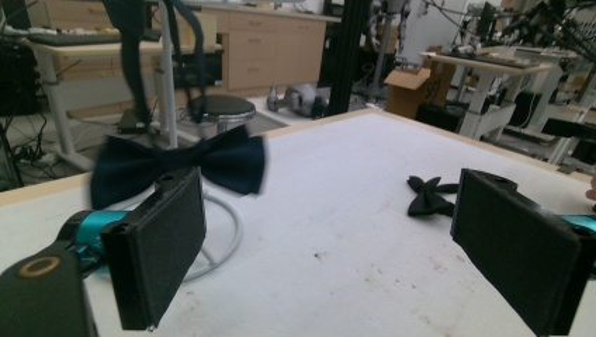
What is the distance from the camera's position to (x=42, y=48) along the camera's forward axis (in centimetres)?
108.7

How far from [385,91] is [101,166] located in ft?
12.193

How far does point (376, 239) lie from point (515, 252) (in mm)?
251

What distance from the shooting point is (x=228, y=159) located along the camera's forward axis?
0.203m

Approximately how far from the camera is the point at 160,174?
0.189 meters

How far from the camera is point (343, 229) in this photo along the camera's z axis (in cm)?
32.4

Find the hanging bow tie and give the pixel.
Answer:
(179, 164)

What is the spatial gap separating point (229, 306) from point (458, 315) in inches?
7.09

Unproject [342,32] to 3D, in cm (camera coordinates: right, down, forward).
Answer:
(21.8, -64.8, 146.7)

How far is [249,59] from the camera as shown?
2939 mm

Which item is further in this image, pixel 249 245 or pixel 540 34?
pixel 540 34

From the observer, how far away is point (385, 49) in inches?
137.49

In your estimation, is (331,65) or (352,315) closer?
(352,315)

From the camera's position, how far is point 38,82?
202.7 centimetres

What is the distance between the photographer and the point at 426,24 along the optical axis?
4421 millimetres

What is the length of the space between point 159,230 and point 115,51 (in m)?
1.422

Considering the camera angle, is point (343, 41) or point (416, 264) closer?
point (416, 264)

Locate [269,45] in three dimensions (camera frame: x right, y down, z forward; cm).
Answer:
(-27.9, -121.1, 303.1)
